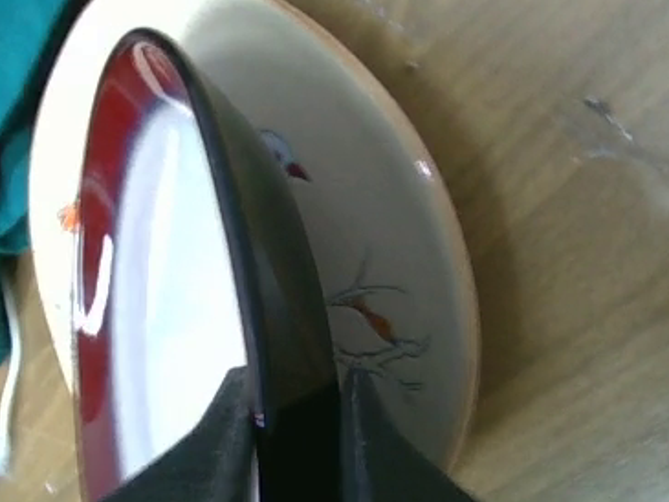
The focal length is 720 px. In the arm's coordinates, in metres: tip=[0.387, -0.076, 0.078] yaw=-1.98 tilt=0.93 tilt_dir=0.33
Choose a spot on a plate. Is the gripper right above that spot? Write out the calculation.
Plate: pixel (365, 184)
Going straight down, the gripper lands at: (434, 338)
Error right in the picture ≈ -0.024 m
Error up in the picture ≈ 0.038 m
Picture right, in the arm's axes = (cos(yaw), sin(yaw)) = (cos(-1.98), sin(-1.98)) = (-0.398, -0.917)
Picture up, in the arm's axes = (-sin(yaw), cos(yaw)) = (0.917, -0.398)
Move = error right · picture right + error up · picture up = -0.024 · (-0.398, -0.917) + 0.038 · (0.917, -0.398) = (0.044, 0.007) m
Goal = tip + move = (0.387, -0.076) + (0.044, 0.007) = (0.431, -0.069) m
Distance to move = √(0.044² + 0.007²) = 0.045 m
Lined up (within 0.02 m)? 0.045 ≥ 0.02, so no
